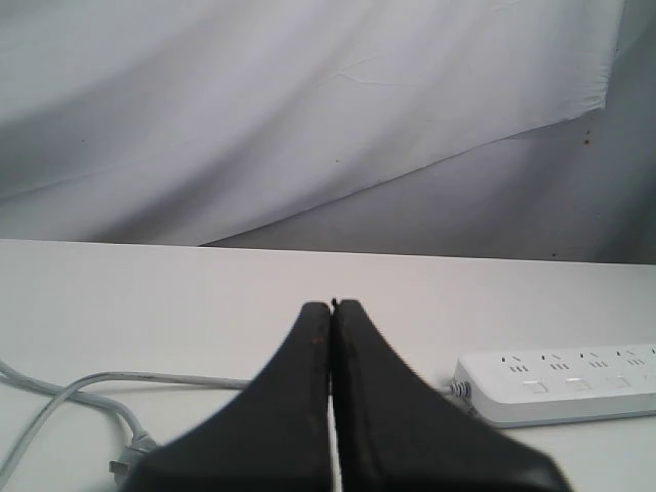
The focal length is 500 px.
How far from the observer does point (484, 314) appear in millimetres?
593

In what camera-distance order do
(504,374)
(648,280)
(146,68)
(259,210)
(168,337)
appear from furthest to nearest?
(259,210) → (146,68) → (648,280) → (168,337) → (504,374)

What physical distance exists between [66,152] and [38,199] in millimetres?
98

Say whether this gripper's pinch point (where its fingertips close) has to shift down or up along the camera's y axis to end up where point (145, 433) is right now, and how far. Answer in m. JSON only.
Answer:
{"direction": "down", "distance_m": 0.115}

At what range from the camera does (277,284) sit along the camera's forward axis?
61.3 cm

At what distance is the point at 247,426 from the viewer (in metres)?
0.066

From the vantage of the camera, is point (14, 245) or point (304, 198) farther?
point (304, 198)

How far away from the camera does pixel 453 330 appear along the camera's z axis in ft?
1.813

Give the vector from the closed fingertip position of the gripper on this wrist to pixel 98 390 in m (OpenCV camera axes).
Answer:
(-0.188, 0.105, 0.298)

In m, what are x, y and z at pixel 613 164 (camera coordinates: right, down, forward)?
(0.582, -0.119, 1.033)

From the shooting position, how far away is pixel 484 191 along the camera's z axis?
3.331 ft

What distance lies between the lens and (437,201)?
3.300 ft

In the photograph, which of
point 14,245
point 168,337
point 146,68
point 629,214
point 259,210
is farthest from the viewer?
point 629,214

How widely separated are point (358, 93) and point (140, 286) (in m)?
0.507

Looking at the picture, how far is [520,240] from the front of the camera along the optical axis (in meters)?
1.078

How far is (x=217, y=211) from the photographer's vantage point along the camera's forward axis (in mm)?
929

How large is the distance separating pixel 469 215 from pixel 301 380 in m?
0.999

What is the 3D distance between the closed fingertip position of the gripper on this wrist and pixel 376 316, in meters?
0.455

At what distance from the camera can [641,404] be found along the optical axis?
44.1cm

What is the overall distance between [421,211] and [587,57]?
405 millimetres

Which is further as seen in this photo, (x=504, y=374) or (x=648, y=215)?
(x=648, y=215)

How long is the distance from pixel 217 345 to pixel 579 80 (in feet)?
2.712

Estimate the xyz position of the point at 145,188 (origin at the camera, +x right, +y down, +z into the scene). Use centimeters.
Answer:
(-31.7, -6.2, 88.7)

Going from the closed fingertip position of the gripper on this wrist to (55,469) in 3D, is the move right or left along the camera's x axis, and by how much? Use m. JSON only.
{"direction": "left", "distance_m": 0.183}

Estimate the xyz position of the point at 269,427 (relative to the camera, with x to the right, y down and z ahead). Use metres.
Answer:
(-0.007, 0.026, 0.065)

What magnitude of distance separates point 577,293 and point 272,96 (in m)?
0.558
